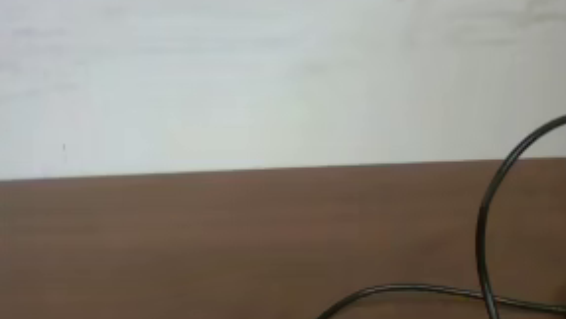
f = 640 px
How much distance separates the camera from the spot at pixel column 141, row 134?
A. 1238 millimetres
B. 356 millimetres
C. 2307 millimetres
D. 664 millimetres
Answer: D
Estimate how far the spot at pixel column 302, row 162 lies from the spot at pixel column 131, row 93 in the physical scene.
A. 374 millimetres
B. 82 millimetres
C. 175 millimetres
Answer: C
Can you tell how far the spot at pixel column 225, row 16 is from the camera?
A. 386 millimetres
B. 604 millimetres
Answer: B
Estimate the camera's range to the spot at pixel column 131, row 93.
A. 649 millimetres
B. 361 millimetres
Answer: A
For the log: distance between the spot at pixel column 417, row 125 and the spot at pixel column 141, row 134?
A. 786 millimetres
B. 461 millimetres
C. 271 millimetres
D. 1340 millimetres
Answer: C
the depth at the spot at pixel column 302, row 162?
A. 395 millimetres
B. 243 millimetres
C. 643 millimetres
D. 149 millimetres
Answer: C
